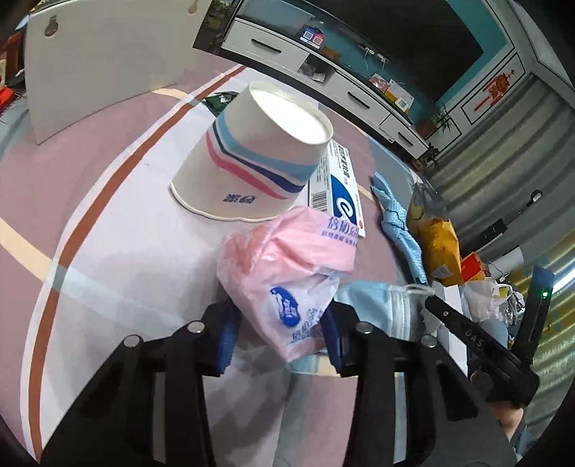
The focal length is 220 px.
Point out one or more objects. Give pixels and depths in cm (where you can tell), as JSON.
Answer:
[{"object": "upturned paper cup", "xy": [255, 155], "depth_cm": 10.0}, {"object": "white board", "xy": [104, 58]}, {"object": "pink plastic tissue wrapper", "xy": [288, 266], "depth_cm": 8.4}]

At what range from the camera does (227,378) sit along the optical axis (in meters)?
0.102

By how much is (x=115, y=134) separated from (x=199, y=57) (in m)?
0.244

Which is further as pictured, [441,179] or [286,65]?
[441,179]

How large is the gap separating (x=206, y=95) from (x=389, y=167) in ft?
1.127

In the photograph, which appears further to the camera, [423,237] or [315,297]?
[423,237]

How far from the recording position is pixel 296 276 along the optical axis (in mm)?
84

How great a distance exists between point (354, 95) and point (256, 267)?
187.5 cm

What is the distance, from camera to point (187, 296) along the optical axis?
0.115m

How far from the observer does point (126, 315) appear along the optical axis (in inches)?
3.61

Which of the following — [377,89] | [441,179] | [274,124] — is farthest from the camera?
[441,179]

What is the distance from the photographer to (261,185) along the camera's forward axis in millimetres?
126

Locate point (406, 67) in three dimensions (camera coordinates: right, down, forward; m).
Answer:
(1.147, -1.484, 1.328)

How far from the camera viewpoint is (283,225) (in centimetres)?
8.8

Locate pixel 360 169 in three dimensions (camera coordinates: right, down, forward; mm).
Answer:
(119, -92, 300)

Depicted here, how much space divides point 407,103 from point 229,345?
2.372 meters

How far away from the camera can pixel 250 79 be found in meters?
0.289

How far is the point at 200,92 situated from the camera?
0.213 meters
